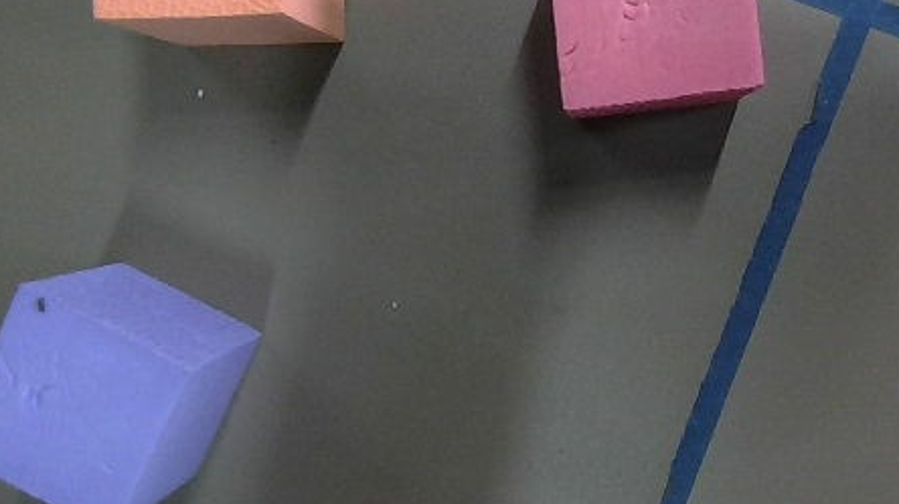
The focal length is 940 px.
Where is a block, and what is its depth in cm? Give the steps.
Location: (100, 401)
Endpoints: (47, 501), (157, 280)
Apparent size = √((157 − 47)² + (501 − 280)²) = 247 px
Actual size ≈ 8.1 cm
Depth = focal length × actual size ÷ apparent size = 940 × 8.1 ÷ 247 = 30.8 cm
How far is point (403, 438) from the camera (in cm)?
34.3
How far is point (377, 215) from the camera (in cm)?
34.2
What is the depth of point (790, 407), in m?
0.332
